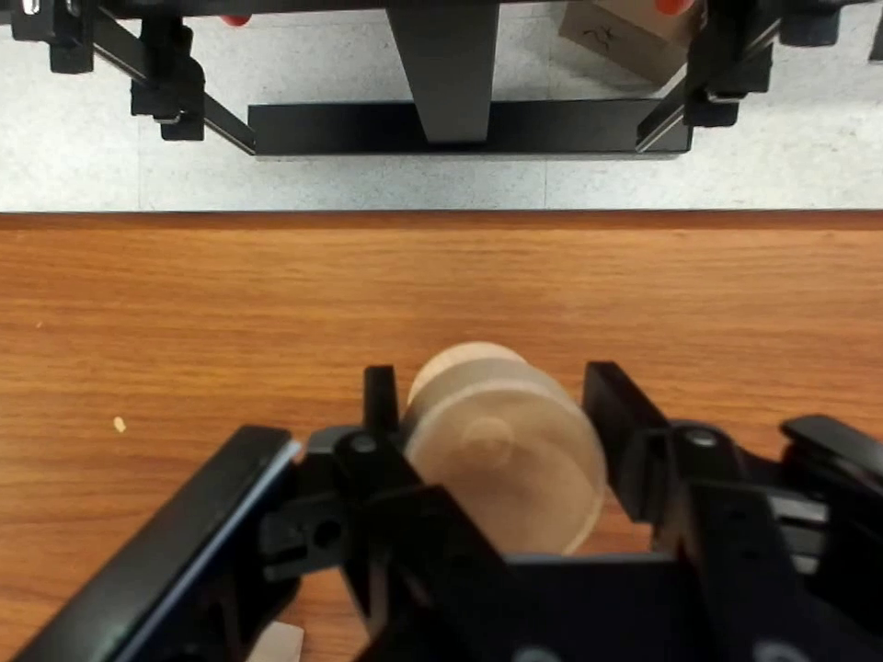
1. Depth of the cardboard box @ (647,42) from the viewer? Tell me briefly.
Maybe 844 millimeters.
